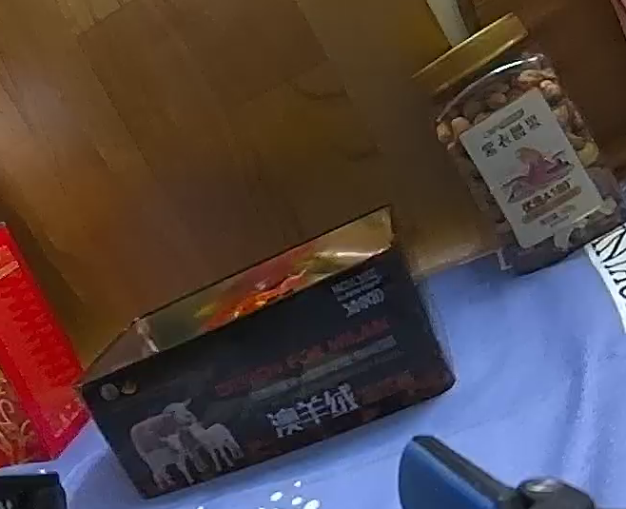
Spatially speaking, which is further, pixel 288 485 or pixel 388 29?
pixel 388 29

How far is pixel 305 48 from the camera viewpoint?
0.531 metres

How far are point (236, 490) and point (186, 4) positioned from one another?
0.366m

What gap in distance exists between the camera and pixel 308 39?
52.7 centimetres

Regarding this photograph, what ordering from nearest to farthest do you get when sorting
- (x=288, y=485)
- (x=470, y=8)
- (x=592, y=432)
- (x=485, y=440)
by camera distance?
(x=592, y=432) → (x=485, y=440) → (x=288, y=485) → (x=470, y=8)

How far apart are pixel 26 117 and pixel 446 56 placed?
36.8 cm

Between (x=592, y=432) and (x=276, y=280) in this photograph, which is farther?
(x=276, y=280)

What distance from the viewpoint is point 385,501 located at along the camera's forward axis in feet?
0.982

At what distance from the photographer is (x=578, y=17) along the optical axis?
1.585 feet

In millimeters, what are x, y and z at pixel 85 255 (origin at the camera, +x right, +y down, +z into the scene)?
(-207, 0, 623)

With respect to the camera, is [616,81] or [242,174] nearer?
[616,81]

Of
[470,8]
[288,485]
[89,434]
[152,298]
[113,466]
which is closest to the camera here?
[288,485]

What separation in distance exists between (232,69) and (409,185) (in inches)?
6.55

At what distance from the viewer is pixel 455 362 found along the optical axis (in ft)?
1.305

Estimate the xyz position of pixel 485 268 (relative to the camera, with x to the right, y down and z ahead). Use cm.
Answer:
(12.7, 1.0, 51.1)

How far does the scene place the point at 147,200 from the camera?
0.597m

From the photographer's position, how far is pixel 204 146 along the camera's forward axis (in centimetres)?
57.2

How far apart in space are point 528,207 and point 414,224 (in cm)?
13.7

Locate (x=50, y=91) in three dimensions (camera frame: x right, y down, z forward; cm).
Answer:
(-22.3, -14.4, 57.3)

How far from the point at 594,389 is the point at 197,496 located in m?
0.221

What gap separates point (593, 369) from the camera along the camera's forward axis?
298 millimetres

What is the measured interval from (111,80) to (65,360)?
0.253 meters

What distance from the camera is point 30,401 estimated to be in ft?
1.784
